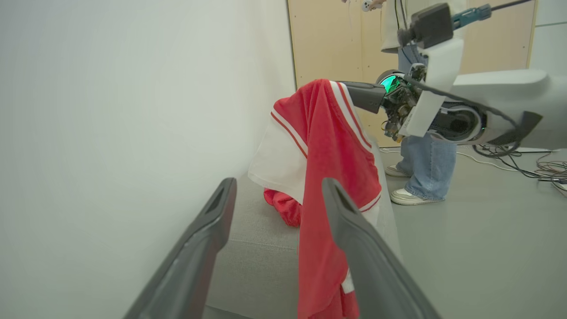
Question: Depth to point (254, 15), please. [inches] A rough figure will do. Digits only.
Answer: 50

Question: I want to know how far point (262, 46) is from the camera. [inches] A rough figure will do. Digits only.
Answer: 54

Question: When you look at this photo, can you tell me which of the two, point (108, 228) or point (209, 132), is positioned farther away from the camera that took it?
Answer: point (209, 132)

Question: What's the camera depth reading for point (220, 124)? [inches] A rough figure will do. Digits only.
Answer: 41

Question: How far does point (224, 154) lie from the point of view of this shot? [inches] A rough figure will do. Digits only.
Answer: 42

